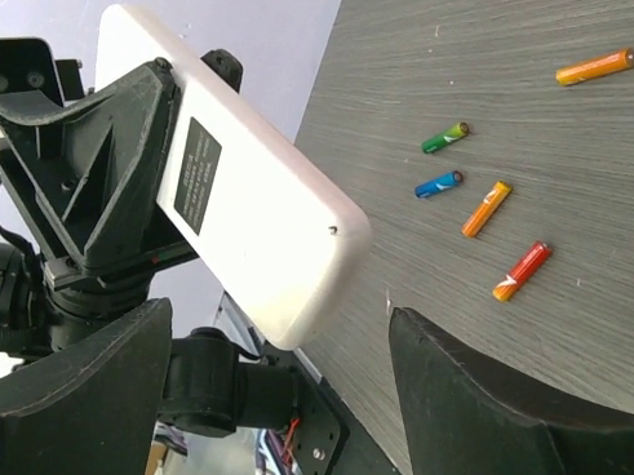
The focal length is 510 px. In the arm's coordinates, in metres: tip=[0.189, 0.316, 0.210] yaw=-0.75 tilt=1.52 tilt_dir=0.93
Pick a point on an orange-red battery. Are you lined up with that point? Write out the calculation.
Orange-red battery: at (540, 251)
Spot straight below the gripper: (279, 314)
Error right in the image: about -0.028 m, ignoring height (the point only appears right of the landing spot because of the viewpoint)
Error up in the image: about 0.095 m
Image right, in the arm's axes = (cos(yaw), sin(yaw)) = (cos(-0.75), sin(-0.75)) = (0.732, -0.682)
Image up, in the arm's axes = (-sin(yaw), cos(yaw)) = (0.682, 0.732)
Move = error right * image right + error up * image up = -0.028 * (0.732, -0.682) + 0.095 * (0.682, 0.732) = (0.044, 0.089) m
Target = tip + move = (0.189, 0.316) + (0.044, 0.089) = (0.233, 0.405) m
Distance to move = sqrt(0.044^2 + 0.089^2) = 0.099 m
Lined up (within 0.02 m)? 0.099 >= 0.02, so no
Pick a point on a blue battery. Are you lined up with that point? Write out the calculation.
Blue battery: at (448, 180)
Spot straight below the gripper: (279, 314)
Error right in the image: about -0.076 m, ignoring height (the point only appears right of the landing spot because of the viewpoint)
Error up in the image: about 0.184 m
Image right, in the arm's axes = (cos(yaw), sin(yaw)) = (cos(-0.75), sin(-0.75)) = (0.732, -0.682)
Image up, in the arm's axes = (-sin(yaw), cos(yaw)) = (0.682, 0.732)
Move = error right * image right + error up * image up = -0.076 * (0.732, -0.682) + 0.184 * (0.682, 0.732) = (0.070, 0.187) m
Target = tip + move = (0.189, 0.316) + (0.070, 0.187) = (0.259, 0.503) m
Distance to move = sqrt(0.070^2 + 0.187^2) = 0.200 m
Lined up (within 0.02 m)? 0.200 >= 0.02, so no
